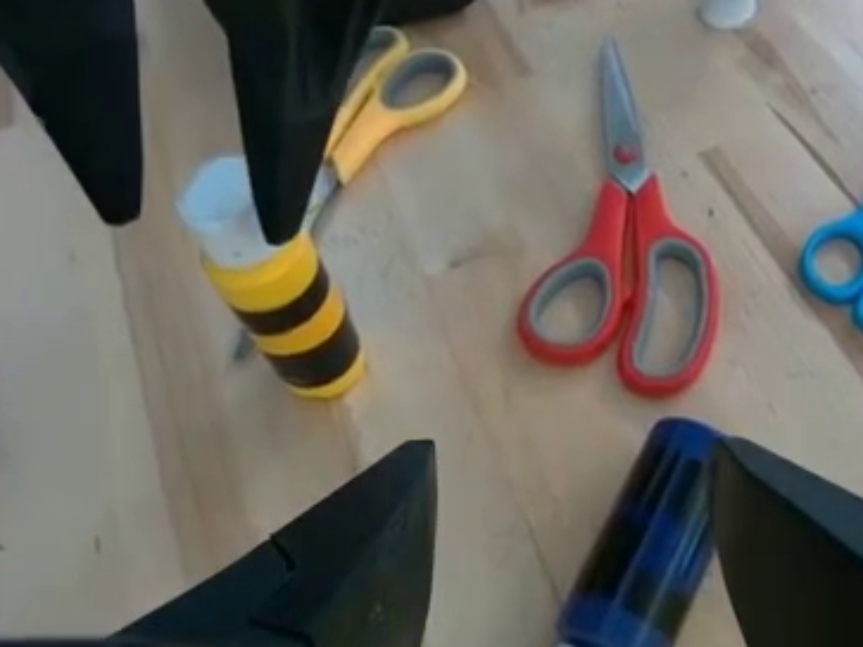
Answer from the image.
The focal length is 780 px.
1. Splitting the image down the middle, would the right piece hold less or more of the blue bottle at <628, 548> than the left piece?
more
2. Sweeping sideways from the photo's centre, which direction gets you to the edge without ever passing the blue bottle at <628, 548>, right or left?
left
